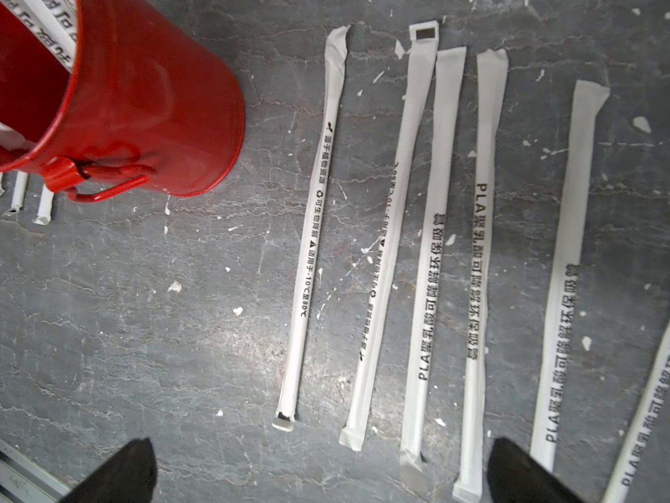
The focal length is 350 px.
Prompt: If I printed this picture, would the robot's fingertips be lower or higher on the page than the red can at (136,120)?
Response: lower

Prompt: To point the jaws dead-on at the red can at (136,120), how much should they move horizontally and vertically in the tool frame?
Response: 8.2 cm left and 7.1 cm up

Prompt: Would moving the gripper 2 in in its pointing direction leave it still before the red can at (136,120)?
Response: yes

